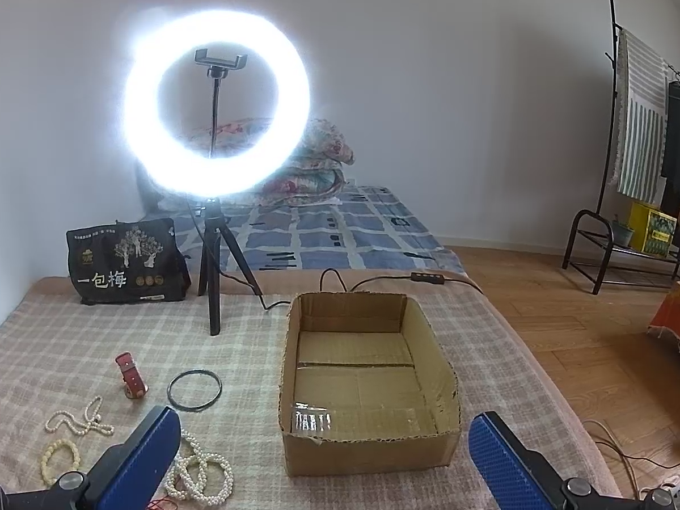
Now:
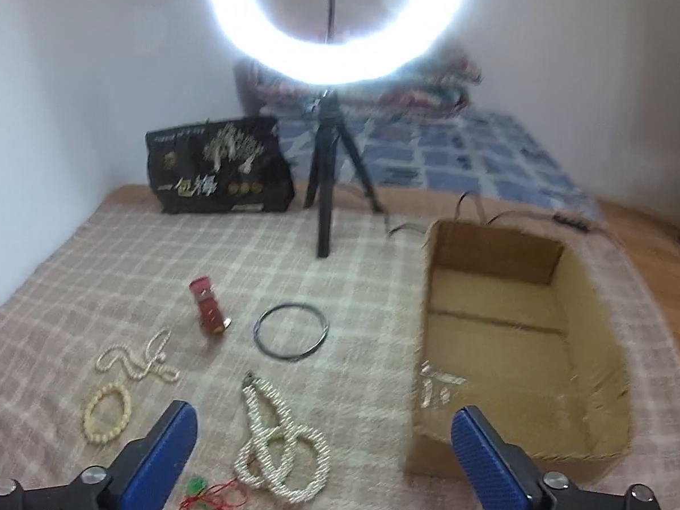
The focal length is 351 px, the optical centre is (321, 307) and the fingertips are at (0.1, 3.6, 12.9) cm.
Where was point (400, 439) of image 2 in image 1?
[283, 454]
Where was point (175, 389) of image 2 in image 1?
[112, 439]
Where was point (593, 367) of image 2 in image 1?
[433, 384]
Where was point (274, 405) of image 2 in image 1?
[188, 441]
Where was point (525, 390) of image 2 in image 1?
[380, 409]
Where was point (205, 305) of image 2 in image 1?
[129, 374]
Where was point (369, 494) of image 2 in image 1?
[265, 494]
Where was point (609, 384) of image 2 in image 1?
[445, 393]
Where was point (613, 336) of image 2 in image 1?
[452, 359]
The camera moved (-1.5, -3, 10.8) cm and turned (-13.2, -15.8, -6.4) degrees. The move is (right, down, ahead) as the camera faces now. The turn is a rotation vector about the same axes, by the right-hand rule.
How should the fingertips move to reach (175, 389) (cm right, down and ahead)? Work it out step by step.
Same point in image 1: (112, 439)
Lens distortion: too large to triangulate
Depth by eye ≈ 28.9 cm
Right of the camera ≈ -13.1 cm
Down from the camera ≈ 7.4 cm
From the fingertips = (right, down, depth) - fingertips = (-13.1, 7.4, 28.9) - (0.1, 3.6, 12.9) = (-13.2, 3.8, 16.0) cm
Would the fingertips close on that exact spot? no
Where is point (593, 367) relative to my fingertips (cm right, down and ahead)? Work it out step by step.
Same point in image 1: (433, 384)
Lens distortion: too large to triangulate
Depth by eye ≈ 23.5 cm
Right of the camera ≈ 23.8 cm
Down from the camera ≈ 5.3 cm
From the fingertips = (right, down, depth) - fingertips = (23.8, 5.3, 23.5) - (0.1, 3.6, 12.9) = (23.7, 1.7, 10.6) cm
Would the fingertips close on that exact spot? no
